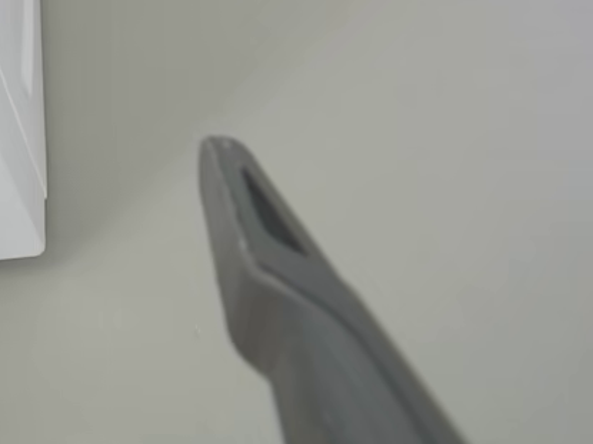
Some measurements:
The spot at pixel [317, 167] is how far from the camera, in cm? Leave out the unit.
53.6

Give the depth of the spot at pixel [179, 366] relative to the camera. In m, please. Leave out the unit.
0.459

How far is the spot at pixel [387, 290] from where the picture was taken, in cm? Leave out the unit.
49.8

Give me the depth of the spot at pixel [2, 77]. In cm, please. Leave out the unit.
35.6

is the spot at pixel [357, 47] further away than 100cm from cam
no

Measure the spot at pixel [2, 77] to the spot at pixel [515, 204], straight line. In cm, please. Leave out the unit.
34.9

